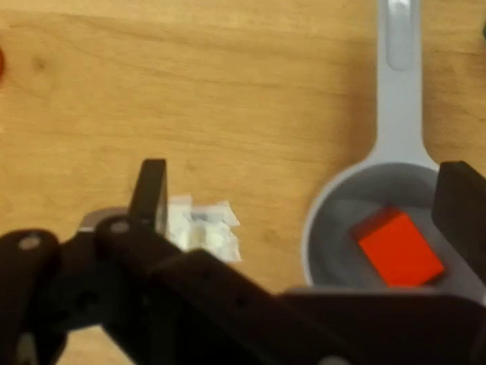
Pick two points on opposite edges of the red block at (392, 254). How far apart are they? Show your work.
Physical span ≈ 2.7 cm
Endpoints: (375, 268), (421, 234)
Span in pixels = sqrt((421 - 375)^2 + (268 - 234)^2) = 57 px
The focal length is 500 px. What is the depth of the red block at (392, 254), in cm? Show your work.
Distance from the camera = focal length * physical span / span in pixels = 500 * 2.7 / 57 = 23.7 cm
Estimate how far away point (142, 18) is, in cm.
30.0
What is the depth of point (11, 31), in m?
0.312
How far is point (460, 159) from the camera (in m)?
0.277
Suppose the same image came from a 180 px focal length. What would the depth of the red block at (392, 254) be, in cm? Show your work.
Distance from the camera = focal length * physical span / span in pixels = 180 * 2.7 / 57 = 8.5 cm
